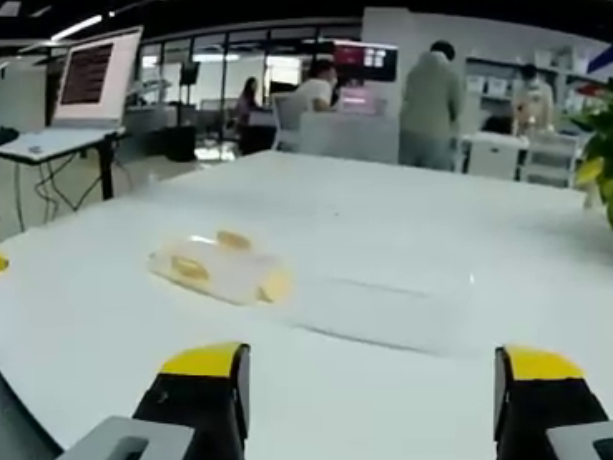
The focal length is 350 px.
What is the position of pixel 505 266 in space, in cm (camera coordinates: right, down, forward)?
(29.4, 6.1, 46.4)

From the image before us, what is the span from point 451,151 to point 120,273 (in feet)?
8.713

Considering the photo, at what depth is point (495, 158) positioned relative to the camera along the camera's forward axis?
2681 mm

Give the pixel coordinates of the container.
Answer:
(218, 268)

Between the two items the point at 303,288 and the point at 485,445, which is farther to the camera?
the point at 303,288

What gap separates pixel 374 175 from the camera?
1.035 m

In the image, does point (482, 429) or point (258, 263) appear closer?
point (482, 429)

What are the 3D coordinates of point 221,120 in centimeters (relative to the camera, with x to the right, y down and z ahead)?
(-138.6, -169.6, 530.3)

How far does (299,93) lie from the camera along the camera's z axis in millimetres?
2627

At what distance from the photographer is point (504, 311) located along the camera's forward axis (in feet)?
1.180

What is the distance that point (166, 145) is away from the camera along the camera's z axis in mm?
4817

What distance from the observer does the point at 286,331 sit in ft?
1.135

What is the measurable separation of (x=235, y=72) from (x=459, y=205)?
5.785m

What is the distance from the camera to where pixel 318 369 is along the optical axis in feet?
0.963

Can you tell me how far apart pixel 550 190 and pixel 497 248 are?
0.648m

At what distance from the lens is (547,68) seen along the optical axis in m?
4.184

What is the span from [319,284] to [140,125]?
5268 millimetres

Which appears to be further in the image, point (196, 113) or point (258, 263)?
point (196, 113)

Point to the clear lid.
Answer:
(376, 304)
